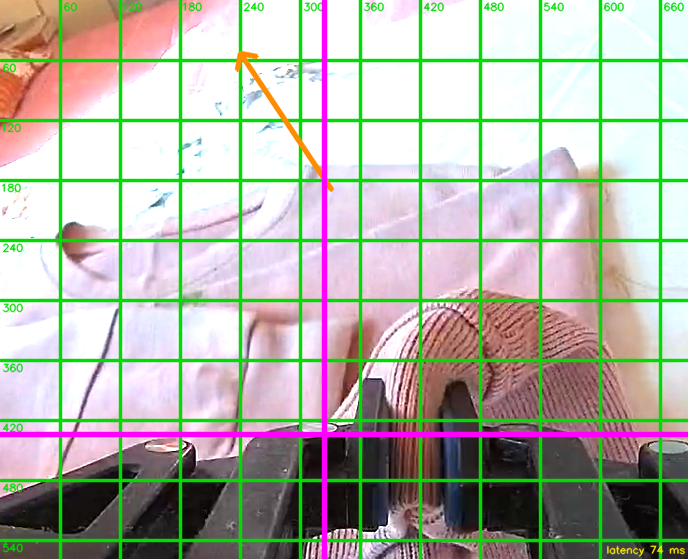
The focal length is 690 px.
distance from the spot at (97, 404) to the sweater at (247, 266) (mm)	115
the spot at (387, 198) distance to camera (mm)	393
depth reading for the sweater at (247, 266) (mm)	395
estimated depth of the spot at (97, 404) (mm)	349
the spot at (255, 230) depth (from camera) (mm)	415
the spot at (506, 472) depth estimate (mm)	96
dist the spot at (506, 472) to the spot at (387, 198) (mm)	307
